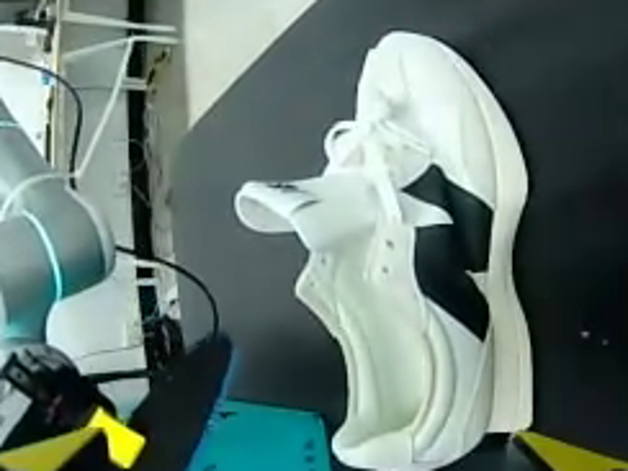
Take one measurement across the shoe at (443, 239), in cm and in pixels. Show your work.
Physical span ≈ 14.9 cm
Opposite edges: (300, 297), (522, 208)
Span in pixels = sqrt((522 - 300)^2 + (297 - 208)^2) = 239 px
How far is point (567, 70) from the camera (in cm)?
29.1
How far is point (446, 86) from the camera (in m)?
0.319
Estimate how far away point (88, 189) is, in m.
3.297
